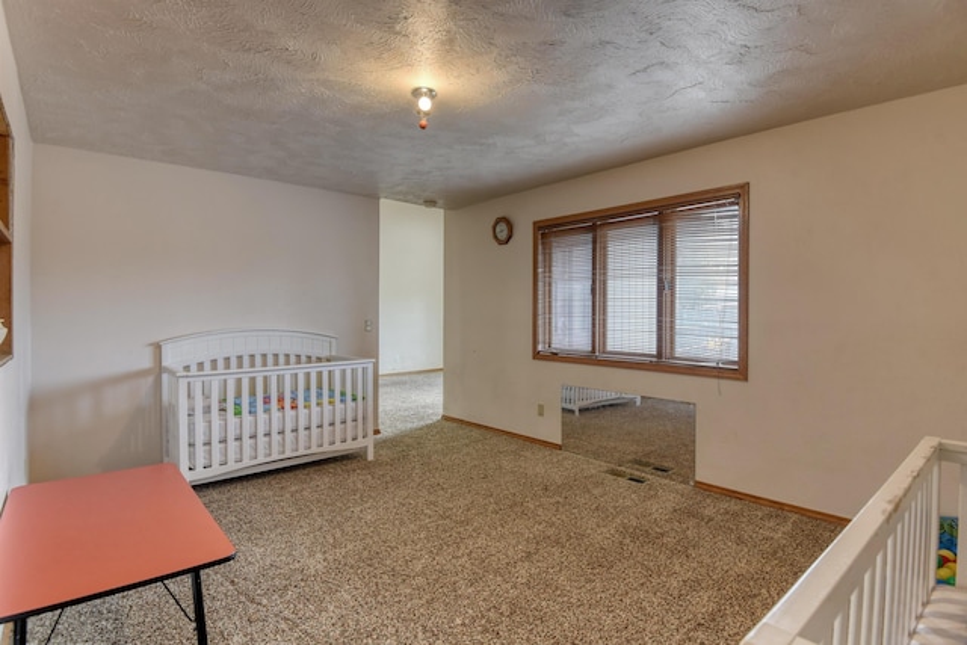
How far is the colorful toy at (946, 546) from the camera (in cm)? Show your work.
Edges: (950, 516), (945, 584)
Real size ≈ 30.3 cm
Size in the image = √((950 - 945)² + (584 - 516)²) = 68 px
Focal length ≈ 510 px
Distance = focal length × real size / size in the image = 510 × 30.3 / 68 = 227.2 cm
